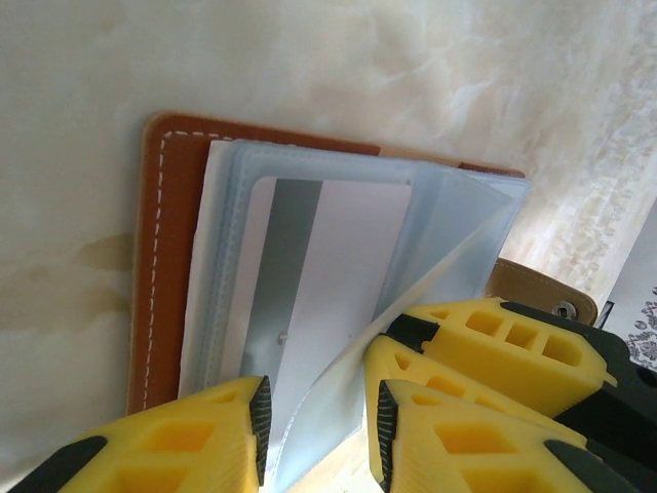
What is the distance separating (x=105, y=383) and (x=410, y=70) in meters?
0.104

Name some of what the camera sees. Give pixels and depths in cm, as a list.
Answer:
- brown stitched-leather card holder (164, 257): 7.5 cm
- pale marbled table (359, 62): 9.4 cm

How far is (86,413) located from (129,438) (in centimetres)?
2.6

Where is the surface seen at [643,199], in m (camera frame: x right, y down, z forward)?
(0.344, -0.054, 0.427)

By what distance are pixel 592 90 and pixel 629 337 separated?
56.4 cm

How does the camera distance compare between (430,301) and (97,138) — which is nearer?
(97,138)

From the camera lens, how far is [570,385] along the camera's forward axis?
0.370 ft

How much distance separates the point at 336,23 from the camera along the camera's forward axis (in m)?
0.085

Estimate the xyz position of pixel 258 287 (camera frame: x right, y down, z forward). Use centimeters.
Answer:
(-1.4, 0.8, 8.8)

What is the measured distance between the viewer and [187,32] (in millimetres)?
67

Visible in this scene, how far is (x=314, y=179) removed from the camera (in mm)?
88

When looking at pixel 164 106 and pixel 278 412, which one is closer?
pixel 164 106

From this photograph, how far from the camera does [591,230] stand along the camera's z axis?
322 mm

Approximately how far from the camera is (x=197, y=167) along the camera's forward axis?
0.072m

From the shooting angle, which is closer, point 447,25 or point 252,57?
point 252,57

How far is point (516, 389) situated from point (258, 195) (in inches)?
3.94

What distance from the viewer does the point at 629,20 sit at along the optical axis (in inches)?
7.71

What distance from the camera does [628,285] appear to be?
1.921ft
